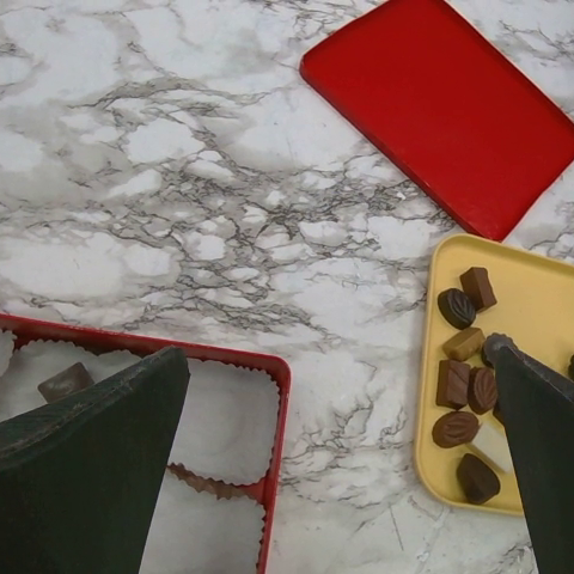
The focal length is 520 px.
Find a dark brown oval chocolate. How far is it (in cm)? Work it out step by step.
Position in the image: (456, 427)
Endpoints: (431, 435), (477, 421)
Apparent size = √((477 - 431)² + (435 - 421)²) = 48 px
Physical size ≈ 3.5 cm
Distance = focal length × physical size / apparent size = 520 × 3.5 / 48 = 37.9 cm
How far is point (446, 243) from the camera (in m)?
0.45
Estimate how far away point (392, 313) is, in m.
0.42
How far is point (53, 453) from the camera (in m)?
0.08
